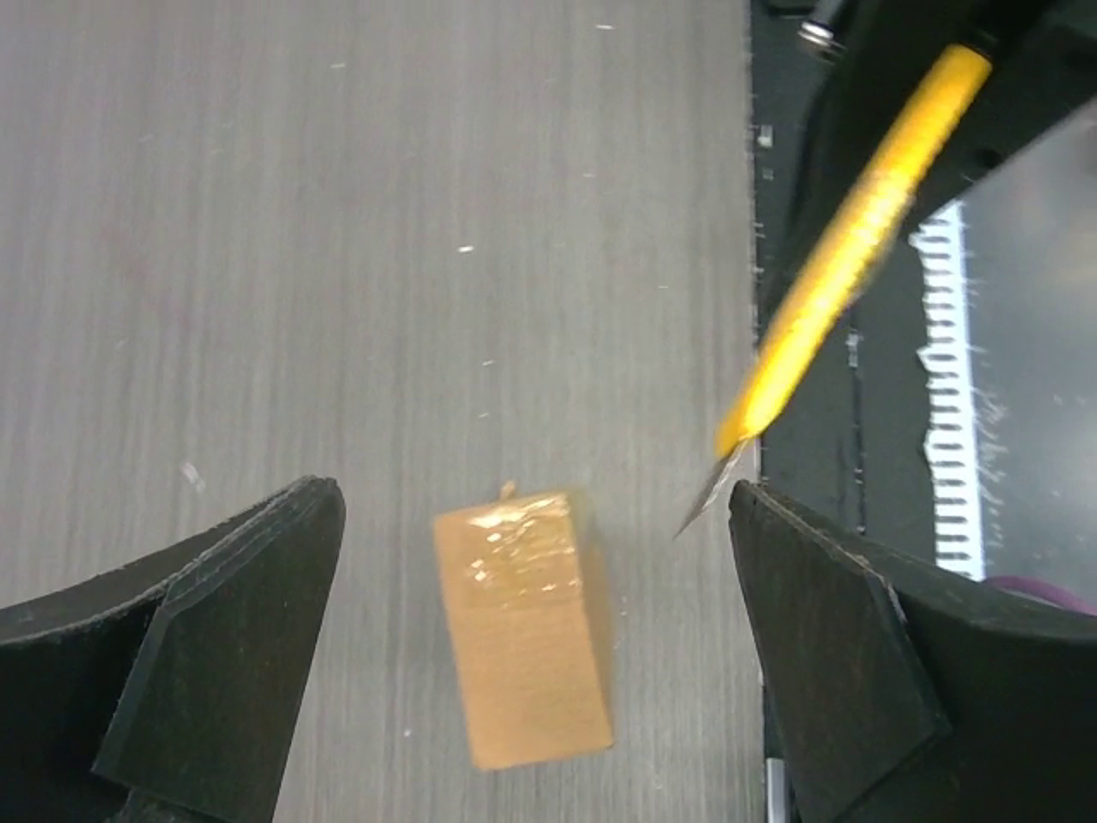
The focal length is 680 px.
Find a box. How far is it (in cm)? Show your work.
Location: (520, 561)
Endpoints: (509, 500), (555, 758)
Size in pixels = √((555 - 509)² + (758 - 500)²) = 262 px
Real size ≈ 9.1 cm
Depth = focal length · real size / size in pixels = 680 · 9.1 / 262 = 23.6 cm
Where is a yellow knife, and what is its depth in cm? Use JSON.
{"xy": [859, 235], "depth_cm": 14.5}
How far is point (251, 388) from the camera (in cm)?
45.9
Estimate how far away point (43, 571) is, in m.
0.46
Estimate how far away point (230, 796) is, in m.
0.10
